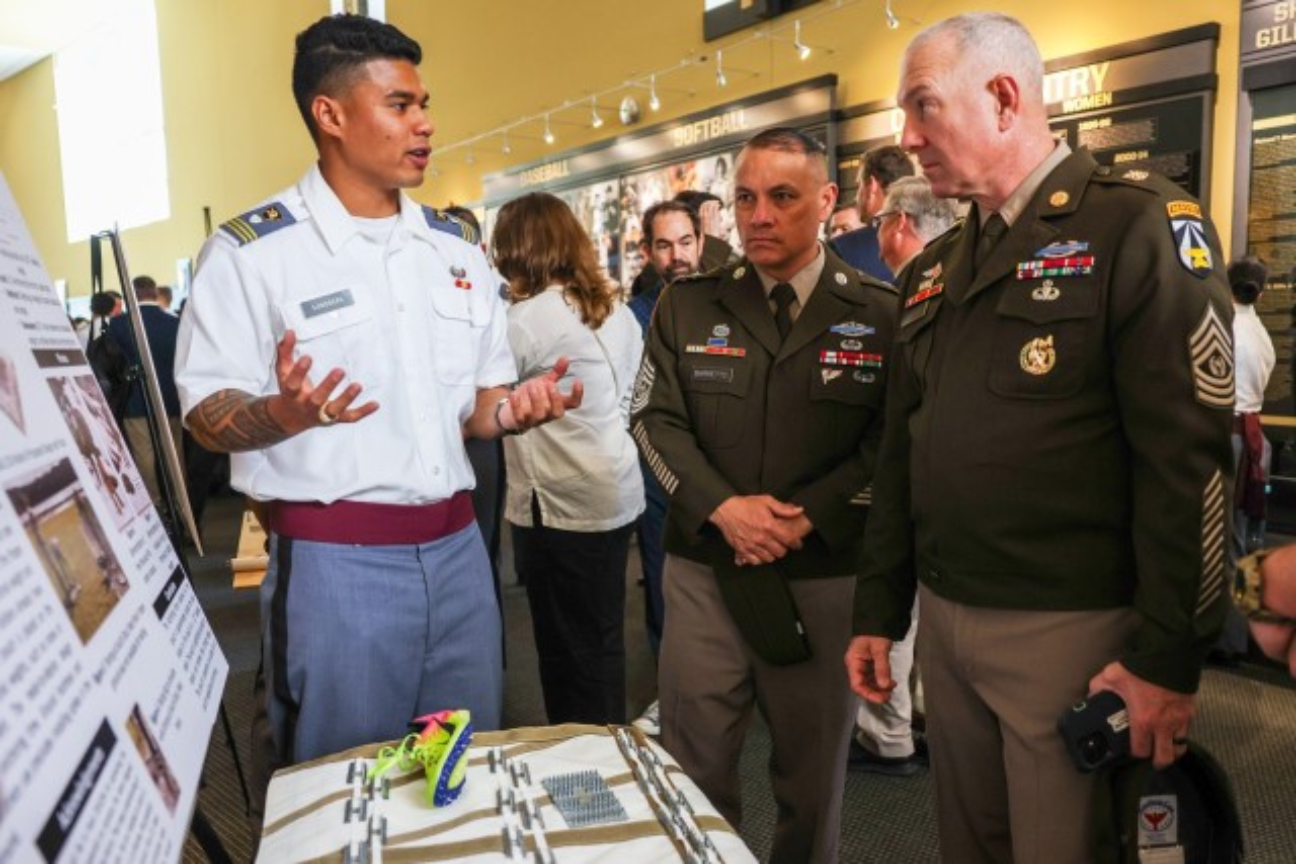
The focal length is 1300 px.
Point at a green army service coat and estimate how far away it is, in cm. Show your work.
Position in the image: (1066, 419)
Edges: (1037, 606), (1090, 156)
Size in pixels = sqrt((1090 - 1037)^2 + (606 - 156)^2) = 453 px
Physical size: about 62.9 cm
Depth = focal length * physical size / size in pixels = 1300 * 62.9 / 453 = 180.5 cm
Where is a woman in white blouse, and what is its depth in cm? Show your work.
Position in the image: (570, 456)
Edges: (553, 197), (590, 719)
Size in pixels = sqrt((590 - 553)^2 + (719 - 197)^2) = 523 px
Physical size: about 129.1 cm
Depth = focal length * physical size / size in pixels = 1300 * 129.1 / 523 = 320.9 cm
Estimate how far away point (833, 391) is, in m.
2.301
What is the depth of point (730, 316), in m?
2.431
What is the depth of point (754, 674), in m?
2.404
